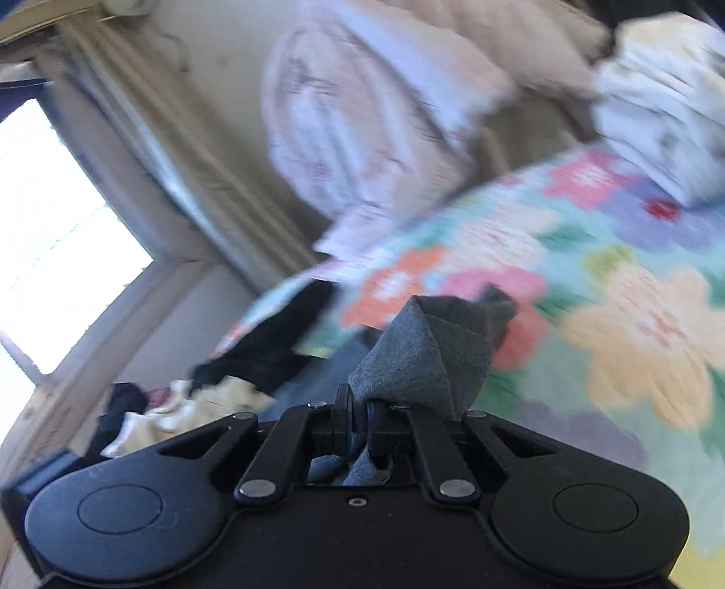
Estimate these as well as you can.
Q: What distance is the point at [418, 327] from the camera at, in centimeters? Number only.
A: 13.7
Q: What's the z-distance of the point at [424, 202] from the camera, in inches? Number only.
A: 24.1
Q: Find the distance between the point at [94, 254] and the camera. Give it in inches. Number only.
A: 40.2
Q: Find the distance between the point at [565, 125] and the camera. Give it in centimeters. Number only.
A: 54.4
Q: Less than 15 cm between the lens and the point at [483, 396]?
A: no
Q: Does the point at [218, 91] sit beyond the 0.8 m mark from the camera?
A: yes
